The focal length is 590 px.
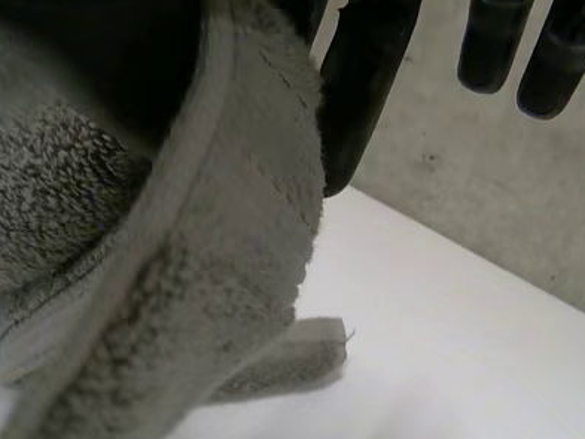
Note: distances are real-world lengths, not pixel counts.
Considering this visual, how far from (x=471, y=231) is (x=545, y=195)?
0.304 feet

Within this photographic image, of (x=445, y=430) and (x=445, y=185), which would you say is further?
(x=445, y=185)

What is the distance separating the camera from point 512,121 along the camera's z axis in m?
0.64

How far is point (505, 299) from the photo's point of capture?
0.60 meters

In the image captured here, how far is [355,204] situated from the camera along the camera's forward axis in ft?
2.27

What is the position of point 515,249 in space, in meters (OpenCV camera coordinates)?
(0.259, 0.035, 0.669)

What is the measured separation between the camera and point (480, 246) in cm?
68.6

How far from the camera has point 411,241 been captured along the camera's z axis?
2.142ft

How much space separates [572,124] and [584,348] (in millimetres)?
236

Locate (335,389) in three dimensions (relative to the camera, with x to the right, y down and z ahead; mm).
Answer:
(29, 115, 392)

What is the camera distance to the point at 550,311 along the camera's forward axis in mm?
611

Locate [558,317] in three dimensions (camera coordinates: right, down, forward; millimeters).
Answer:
(282, 104, 606)

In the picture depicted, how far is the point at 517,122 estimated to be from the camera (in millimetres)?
643

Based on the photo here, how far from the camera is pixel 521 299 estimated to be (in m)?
0.61

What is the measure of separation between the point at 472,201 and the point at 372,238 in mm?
146

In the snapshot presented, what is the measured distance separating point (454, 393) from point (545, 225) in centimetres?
30.2

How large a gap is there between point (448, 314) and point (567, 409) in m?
0.13

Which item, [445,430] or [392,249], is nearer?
[445,430]

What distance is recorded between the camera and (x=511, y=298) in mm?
609

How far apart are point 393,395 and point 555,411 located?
0.472 ft
